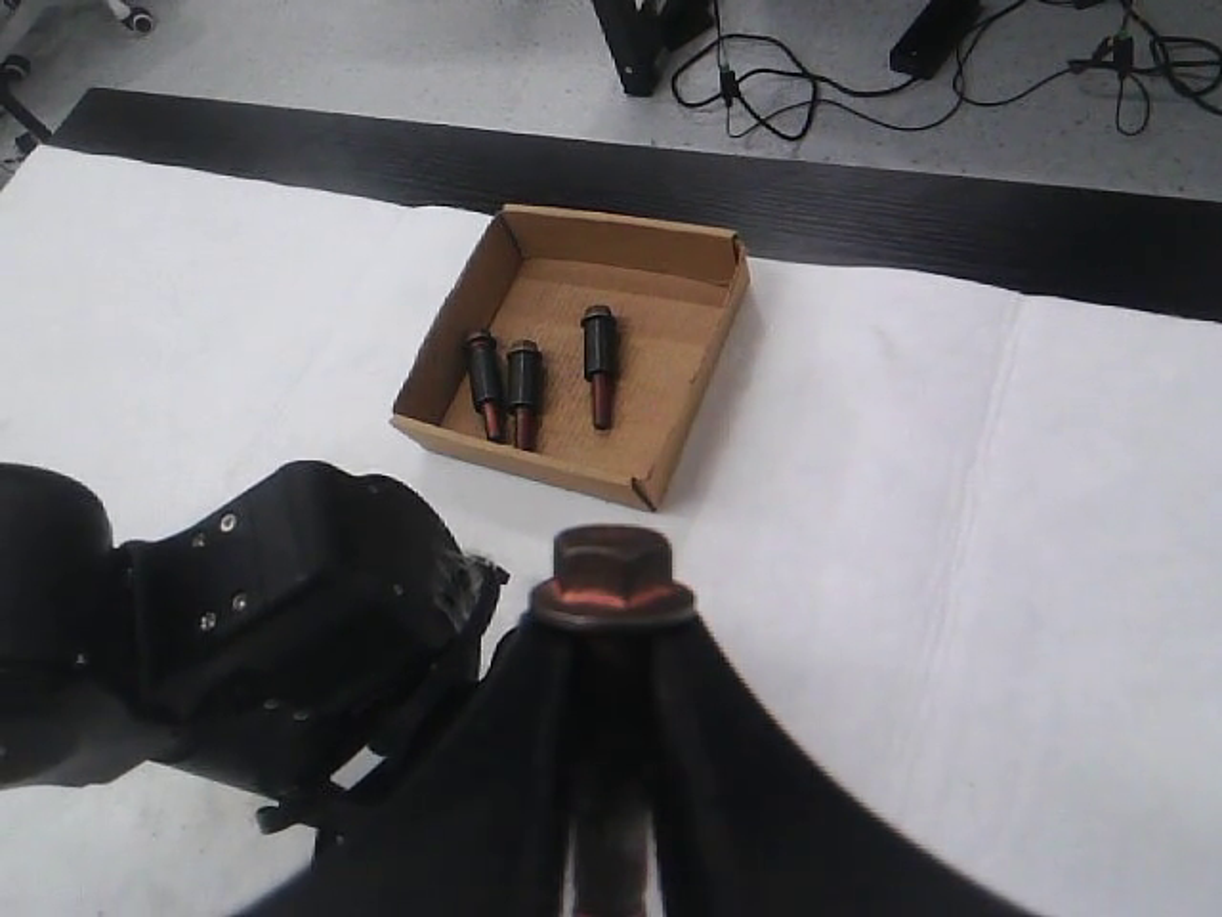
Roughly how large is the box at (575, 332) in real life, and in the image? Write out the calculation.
Real size ≈ 15.9 cm
Opposite edges: (520, 474), (622, 216)
Size in the image = √((622 − 520)² + (474 − 216)²) = 277 px
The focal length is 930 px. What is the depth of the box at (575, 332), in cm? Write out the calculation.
Depth = focal length × real size / size in the image = 930 × 15.9 / 277 = 53.4 cm
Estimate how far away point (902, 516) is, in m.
0.445
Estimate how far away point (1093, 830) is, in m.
0.364
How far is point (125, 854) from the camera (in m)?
0.480
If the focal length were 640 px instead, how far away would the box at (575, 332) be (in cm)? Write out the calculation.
Depth = focal length × real size / size in the image = 640 × 15.9 / 277 = 36.7 cm
